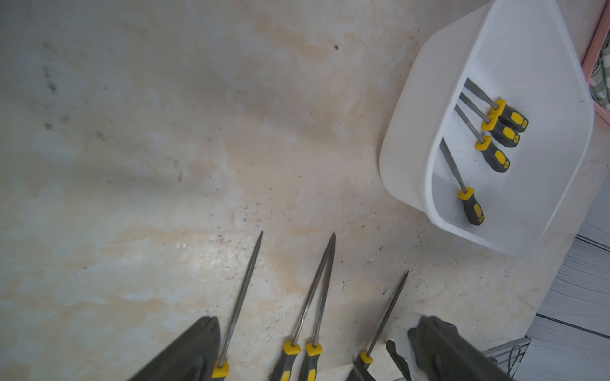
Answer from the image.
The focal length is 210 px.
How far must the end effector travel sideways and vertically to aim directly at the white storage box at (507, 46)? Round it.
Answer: Approximately 17 cm to the right and 11 cm up.
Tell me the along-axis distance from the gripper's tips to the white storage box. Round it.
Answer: Roughly 16 cm ahead of the tips.
